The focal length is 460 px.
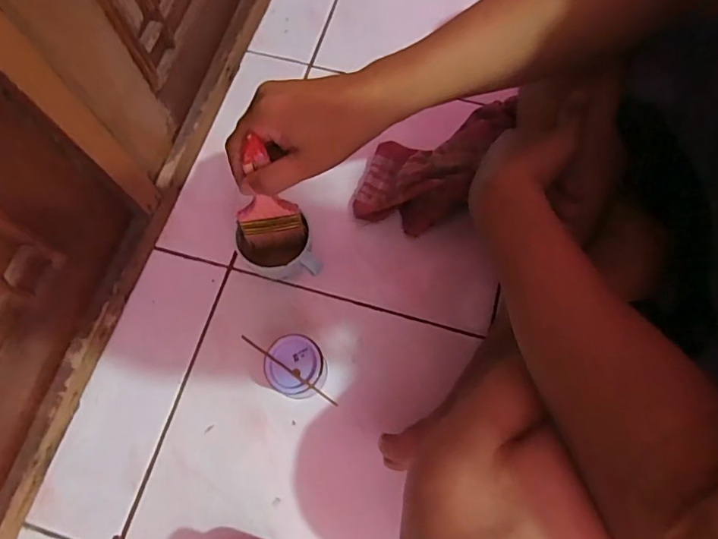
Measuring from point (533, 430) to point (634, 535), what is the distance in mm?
75

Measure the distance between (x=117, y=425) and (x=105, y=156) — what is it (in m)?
0.271

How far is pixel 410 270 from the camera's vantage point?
59.3cm

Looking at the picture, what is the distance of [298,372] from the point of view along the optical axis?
0.438 meters

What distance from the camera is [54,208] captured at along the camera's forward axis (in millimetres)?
398

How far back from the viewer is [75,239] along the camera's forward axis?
1.420 ft

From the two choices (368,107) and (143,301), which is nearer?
(368,107)

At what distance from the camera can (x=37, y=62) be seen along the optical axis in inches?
12.80

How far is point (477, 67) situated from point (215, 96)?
1.181 feet

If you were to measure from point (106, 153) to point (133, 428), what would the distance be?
274 mm

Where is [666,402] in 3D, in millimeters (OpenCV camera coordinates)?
(160, 69, 242)

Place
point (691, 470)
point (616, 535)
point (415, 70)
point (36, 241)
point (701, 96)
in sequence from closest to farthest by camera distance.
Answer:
point (691, 470), point (616, 535), point (415, 70), point (36, 241), point (701, 96)

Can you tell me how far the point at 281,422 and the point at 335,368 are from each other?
77 millimetres

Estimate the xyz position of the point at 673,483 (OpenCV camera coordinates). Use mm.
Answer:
(146, 100, 216)

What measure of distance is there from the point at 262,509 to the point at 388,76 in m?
0.402

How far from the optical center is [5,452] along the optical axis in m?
0.413

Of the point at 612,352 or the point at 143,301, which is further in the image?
the point at 143,301

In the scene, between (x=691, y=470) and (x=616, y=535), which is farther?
(x=616, y=535)

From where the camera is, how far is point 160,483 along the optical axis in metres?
0.452

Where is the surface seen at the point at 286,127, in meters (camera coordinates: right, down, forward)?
(-0.052, -0.102, 0.334)

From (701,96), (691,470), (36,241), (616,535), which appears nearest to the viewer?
(691,470)

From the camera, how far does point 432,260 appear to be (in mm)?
607

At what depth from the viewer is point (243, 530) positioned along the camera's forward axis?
0.438 meters
